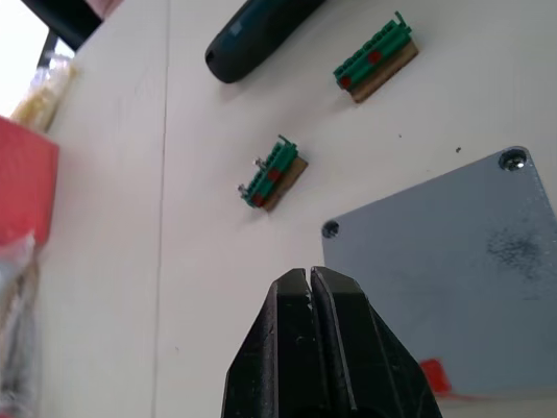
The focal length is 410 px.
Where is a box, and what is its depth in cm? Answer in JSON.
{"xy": [461, 380], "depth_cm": 11.1}
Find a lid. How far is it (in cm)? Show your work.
Location: (457, 275)
Edge pixels: (418, 185), (503, 395)
Apparent span = √((503 - 418)² + (395 - 185)²) = 227 px
Actual span ≈ 6.9 cm
Distance = focal length × actual span / apparent span = 410 × 6.9 / 227 = 12.5 cm
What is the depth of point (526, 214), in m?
0.115
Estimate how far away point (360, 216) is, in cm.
15.1
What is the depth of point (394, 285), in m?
0.132
